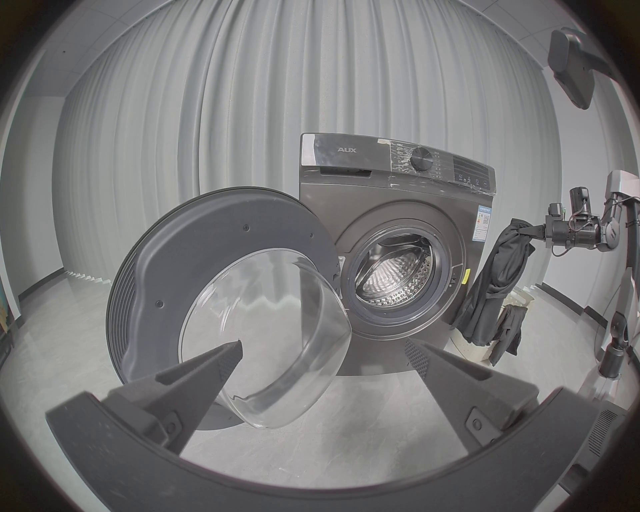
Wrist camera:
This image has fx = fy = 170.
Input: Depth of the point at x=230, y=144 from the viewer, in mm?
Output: 794 millimetres
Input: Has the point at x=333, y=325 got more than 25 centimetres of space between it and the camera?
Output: yes
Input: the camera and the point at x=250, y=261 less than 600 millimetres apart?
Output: yes
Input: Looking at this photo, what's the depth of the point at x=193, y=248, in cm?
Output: 15.6 centimetres
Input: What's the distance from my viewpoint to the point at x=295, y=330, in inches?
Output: 13.8 inches
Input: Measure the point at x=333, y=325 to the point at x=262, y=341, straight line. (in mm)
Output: 143 millimetres
